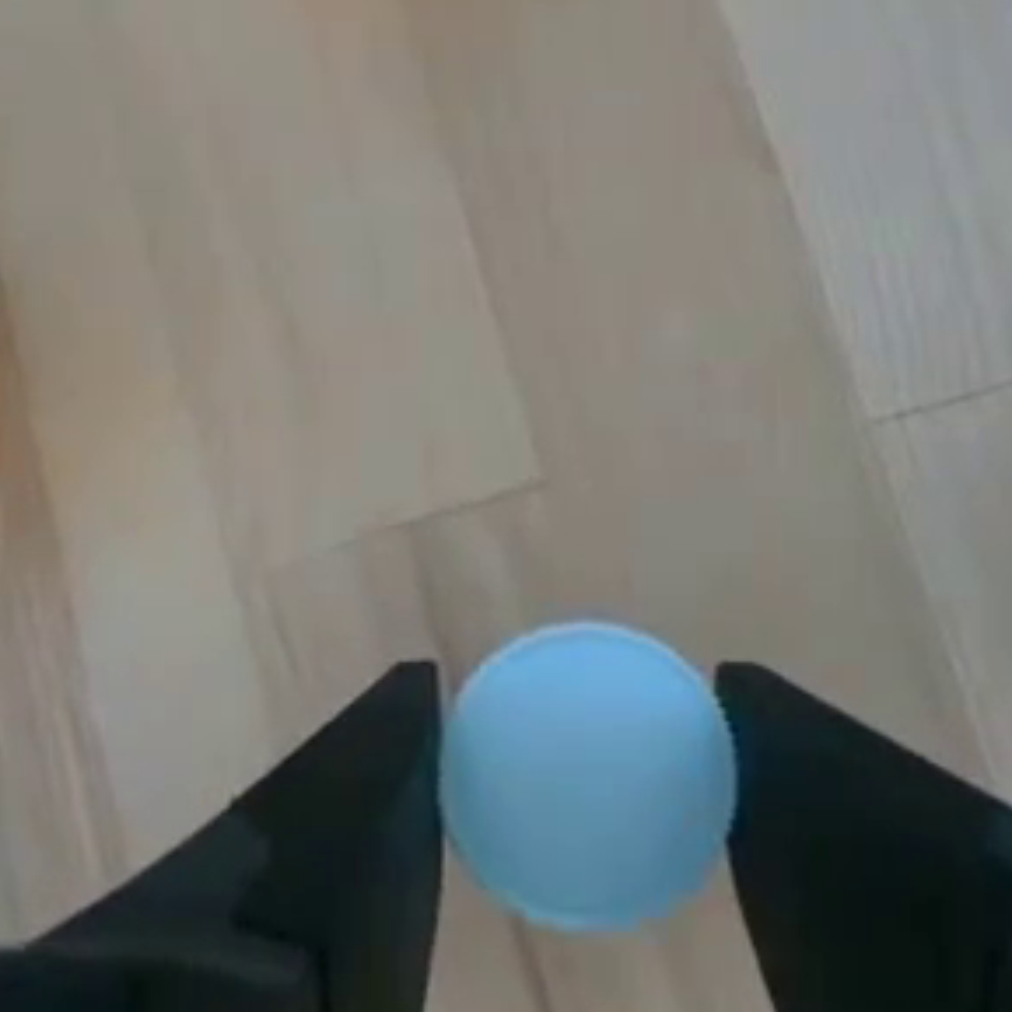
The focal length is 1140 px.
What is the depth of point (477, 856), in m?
0.10
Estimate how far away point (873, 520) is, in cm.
16.1
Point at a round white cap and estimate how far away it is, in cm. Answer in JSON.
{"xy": [586, 740], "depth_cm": 9.7}
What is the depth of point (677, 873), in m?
0.10
